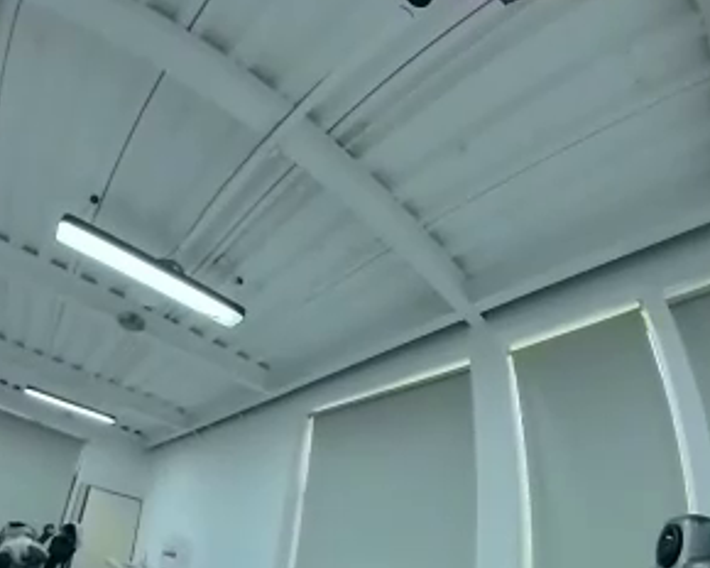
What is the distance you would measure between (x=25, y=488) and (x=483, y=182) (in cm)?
565.4

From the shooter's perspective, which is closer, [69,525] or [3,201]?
[3,201]

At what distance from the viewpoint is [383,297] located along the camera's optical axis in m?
2.617

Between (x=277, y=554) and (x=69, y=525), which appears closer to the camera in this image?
(x=277, y=554)

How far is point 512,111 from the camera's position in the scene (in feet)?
5.520

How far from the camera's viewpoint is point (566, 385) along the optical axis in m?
2.035

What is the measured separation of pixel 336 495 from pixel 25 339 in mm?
3666

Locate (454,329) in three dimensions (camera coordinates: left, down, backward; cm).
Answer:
(-70.8, 30.1, -268.4)

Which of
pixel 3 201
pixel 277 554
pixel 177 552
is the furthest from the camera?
pixel 177 552

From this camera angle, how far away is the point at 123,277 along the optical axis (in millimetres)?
2446

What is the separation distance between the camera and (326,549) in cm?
225.1

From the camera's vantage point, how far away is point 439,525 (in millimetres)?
1946

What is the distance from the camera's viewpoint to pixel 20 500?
9.466 ft

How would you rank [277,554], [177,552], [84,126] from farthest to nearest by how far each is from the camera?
[177,552]
[277,554]
[84,126]

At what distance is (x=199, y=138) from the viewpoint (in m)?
1.763

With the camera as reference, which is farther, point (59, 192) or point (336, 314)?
point (336, 314)

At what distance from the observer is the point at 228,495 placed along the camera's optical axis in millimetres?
3106

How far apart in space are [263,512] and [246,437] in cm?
92.9

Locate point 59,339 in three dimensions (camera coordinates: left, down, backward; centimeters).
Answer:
(296.9, 37.9, -304.0)

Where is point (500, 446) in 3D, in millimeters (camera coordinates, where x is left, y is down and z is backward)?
(-844, 848, -1917)

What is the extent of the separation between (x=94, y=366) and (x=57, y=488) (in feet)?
6.173

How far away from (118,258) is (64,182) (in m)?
0.613

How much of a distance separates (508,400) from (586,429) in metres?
0.461
